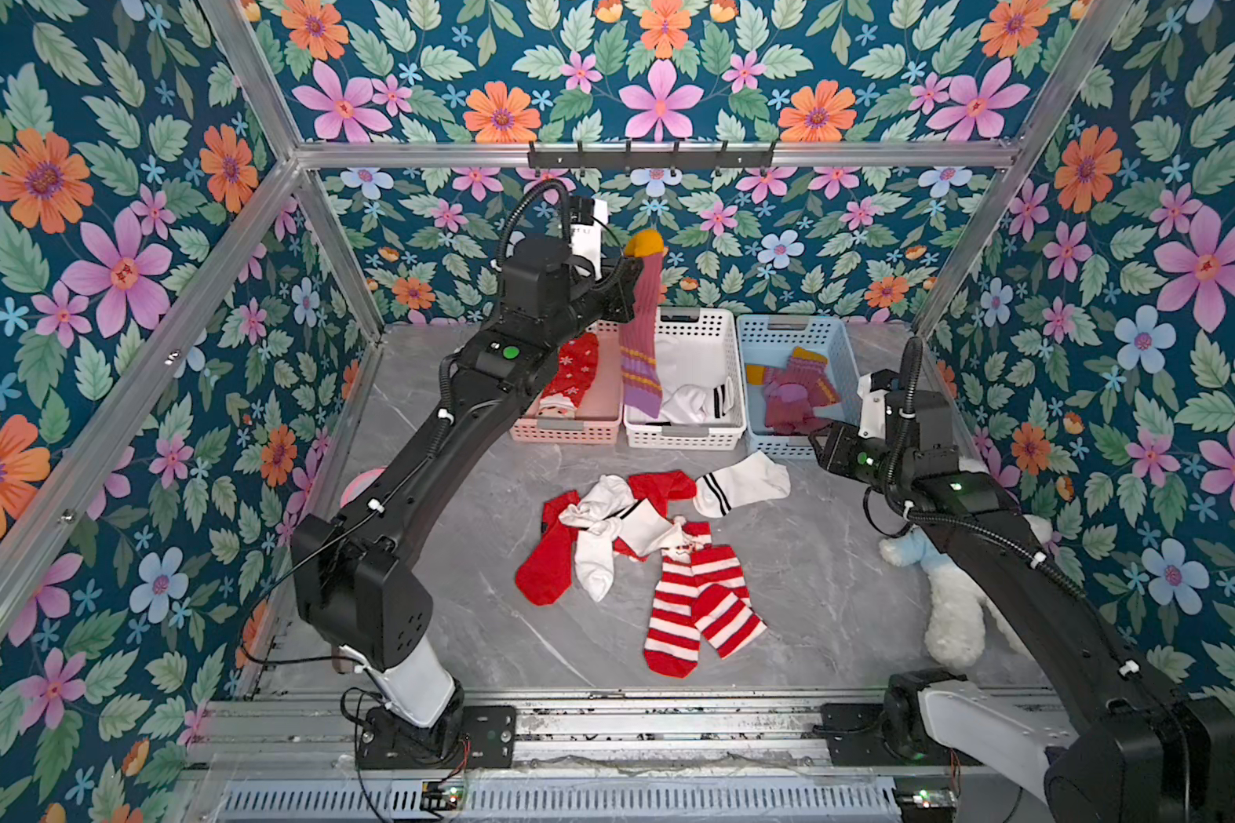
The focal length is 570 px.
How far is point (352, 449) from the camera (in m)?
1.04
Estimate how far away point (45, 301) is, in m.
0.57
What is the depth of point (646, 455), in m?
1.02
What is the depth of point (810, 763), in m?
0.73
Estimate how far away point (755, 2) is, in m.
0.79
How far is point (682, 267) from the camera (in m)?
1.15
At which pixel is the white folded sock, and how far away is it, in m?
(757, 478), 0.991 m
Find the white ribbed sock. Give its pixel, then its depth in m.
(609, 514), 0.922 m
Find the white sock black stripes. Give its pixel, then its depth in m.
(723, 395), 1.077 m
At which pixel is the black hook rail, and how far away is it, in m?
(674, 158), 0.931 m
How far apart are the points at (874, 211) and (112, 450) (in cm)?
116.1
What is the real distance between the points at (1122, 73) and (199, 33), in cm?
124.6
